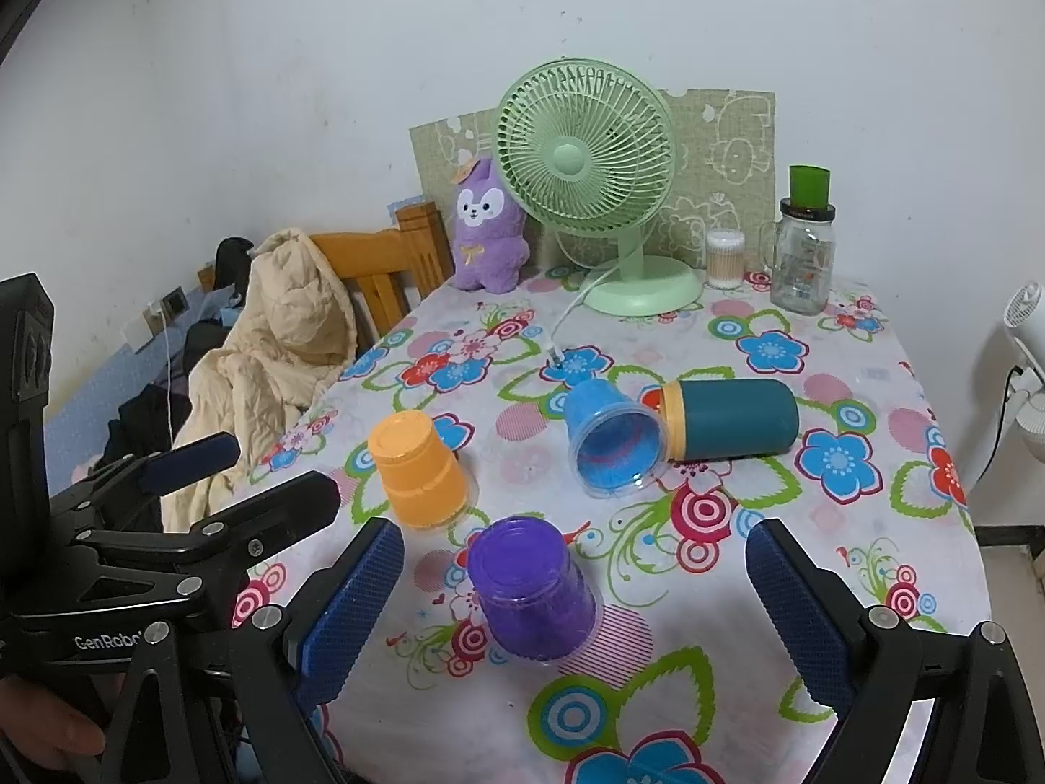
At its longest, the orange cup near 418,475 measures roughly 0.093 meters.
Between the purple cup near 531,591 and the orange cup near 418,475, the distance is 0.144 meters.
The orange cup near 418,475 sits 0.301 meters from the camera.
Of the purple cup near 531,591 and the dark teal cup near 733,420, the one sitting further away is the dark teal cup.
The direct distance between the blue cup near 614,436 and the dark teal cup near 733,420 works out to 0.098 meters.
